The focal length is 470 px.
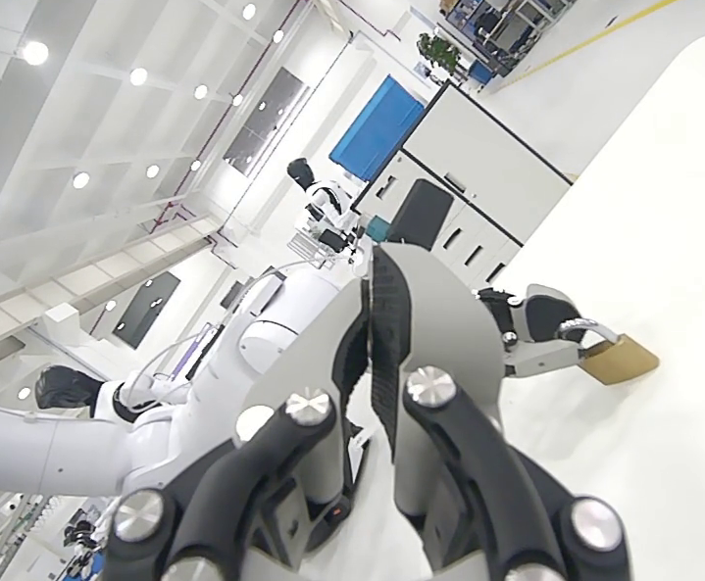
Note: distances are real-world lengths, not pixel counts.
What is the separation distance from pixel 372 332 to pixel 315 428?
4.2cm

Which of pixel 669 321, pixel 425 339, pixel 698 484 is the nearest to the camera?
pixel 425 339

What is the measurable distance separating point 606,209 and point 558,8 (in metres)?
4.953

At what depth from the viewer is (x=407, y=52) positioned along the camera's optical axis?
505.5cm

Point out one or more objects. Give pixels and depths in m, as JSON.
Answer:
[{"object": "lock", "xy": [621, 360], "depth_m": 0.303}]

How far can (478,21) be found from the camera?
4.416 meters

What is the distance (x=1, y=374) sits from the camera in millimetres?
4264

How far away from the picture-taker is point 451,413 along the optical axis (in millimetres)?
84

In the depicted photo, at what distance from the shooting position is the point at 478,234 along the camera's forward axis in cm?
164.4

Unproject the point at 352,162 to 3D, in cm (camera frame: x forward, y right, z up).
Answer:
(186.5, 2.0, 52.2)

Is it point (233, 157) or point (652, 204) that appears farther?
point (233, 157)

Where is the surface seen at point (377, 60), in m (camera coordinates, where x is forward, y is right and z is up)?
(5.128, 0.331, 2.579)

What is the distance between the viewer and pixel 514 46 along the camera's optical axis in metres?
4.536

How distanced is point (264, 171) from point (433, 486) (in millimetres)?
5402

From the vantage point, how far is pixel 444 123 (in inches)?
61.41

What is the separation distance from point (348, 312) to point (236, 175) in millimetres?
5711

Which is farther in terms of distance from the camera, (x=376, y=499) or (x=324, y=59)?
(x=324, y=59)

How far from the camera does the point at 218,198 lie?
556.5cm
